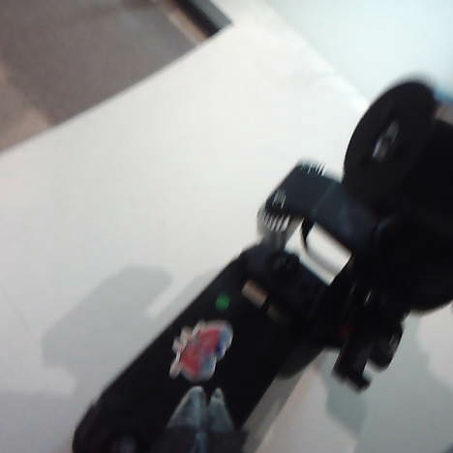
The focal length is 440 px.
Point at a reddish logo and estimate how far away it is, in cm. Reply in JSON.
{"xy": [202, 348], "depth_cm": 30.8}
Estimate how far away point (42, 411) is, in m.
0.284
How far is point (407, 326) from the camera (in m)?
0.412
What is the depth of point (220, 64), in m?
0.503
